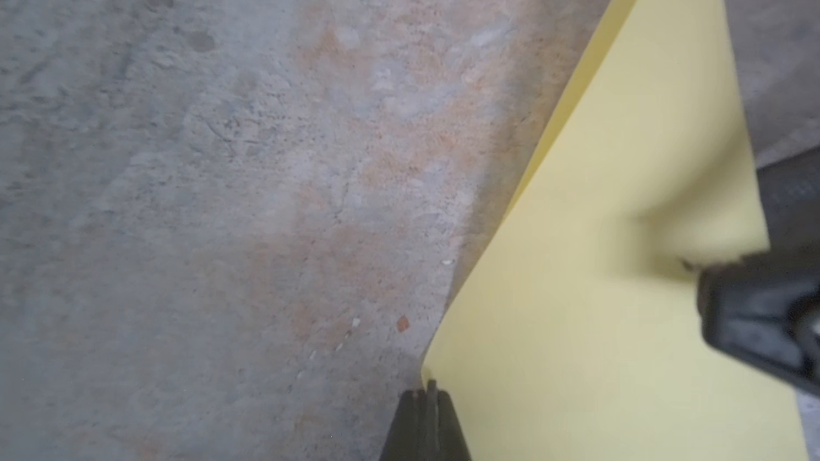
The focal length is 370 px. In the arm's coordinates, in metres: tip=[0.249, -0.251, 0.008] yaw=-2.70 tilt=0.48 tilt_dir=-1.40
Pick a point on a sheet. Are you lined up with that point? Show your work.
Sheet: at (603, 248)
Going straight down, the gripper lands at: (430, 400)
Offset right in the image ≈ 0.042 m
Offset up in the image ≈ 0.038 m
Image right, in the arm's axes = (cos(yaw), sin(yaw)) = (cos(-2.70), sin(-2.70)) = (-0.904, -0.427)
Image up, in the arm's axes = (-sin(yaw), cos(yaw)) = (0.427, -0.904)
Move = offset right * image right + offset up * image up = 0.042 * (-0.904, -0.427) + 0.038 * (0.427, -0.904) = (-0.022, -0.052) m
New position = tip + move = (0.249, -0.251) + (-0.022, -0.052) = (0.227, -0.303) m
Distance to move = sqrt((-0.022)^2 + (-0.052)^2) = 0.056 m
Lined up (within 0.02 m)? 0.056 >= 0.02, so no
